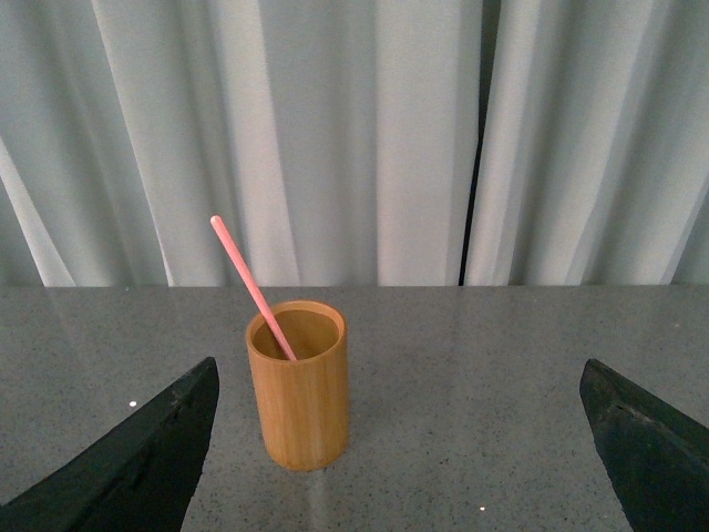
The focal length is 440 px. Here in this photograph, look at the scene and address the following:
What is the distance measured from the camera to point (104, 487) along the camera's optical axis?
63mm

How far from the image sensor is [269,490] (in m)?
0.369

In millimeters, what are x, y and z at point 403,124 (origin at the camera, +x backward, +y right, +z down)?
(-534, 59, -179)

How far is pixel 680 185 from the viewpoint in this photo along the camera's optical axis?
1.879 ft

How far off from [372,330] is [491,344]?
14.6 cm

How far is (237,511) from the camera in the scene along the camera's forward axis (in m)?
0.353

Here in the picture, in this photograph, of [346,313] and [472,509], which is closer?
[472,509]

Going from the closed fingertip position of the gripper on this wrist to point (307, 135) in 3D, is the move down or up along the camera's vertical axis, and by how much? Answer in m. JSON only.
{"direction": "up", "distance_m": 0.190}

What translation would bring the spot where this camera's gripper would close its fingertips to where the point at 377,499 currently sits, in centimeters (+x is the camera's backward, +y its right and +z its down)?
(-26.1, 1.0, 16.5)

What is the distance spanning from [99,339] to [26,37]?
359mm

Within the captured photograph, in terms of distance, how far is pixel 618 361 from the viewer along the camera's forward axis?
50.6 cm

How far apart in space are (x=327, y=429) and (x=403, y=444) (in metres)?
0.085

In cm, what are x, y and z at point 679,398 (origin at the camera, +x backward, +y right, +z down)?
(-45.6, 33.9, 13.2)

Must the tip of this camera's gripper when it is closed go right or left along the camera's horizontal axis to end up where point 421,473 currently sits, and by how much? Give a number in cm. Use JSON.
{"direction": "right", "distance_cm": 5.0}

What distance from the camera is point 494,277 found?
0.650 meters

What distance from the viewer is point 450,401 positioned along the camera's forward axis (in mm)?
454

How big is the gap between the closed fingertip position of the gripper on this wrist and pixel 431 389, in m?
0.390

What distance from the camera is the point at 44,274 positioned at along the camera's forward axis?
0.645 m

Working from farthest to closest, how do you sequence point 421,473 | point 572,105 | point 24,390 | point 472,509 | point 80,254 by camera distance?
point 80,254, point 572,105, point 24,390, point 421,473, point 472,509

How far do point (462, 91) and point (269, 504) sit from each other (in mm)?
477

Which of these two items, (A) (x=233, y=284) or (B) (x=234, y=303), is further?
(A) (x=233, y=284)

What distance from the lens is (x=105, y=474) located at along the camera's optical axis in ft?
0.214

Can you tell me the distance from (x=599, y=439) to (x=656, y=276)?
2.219 ft

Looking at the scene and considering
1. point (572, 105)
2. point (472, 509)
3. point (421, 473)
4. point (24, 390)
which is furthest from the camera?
point (572, 105)

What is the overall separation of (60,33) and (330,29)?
1.070ft

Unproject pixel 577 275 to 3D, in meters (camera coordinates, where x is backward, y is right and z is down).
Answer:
(-0.647, 0.328, 0.005)

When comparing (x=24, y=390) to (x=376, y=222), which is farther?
(x=376, y=222)
